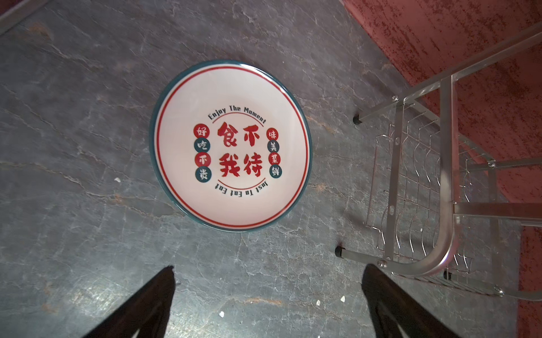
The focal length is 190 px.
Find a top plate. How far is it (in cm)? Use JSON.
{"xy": [230, 148], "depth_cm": 24.6}
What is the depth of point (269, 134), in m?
0.270
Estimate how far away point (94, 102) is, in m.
0.209
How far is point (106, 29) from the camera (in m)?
0.223
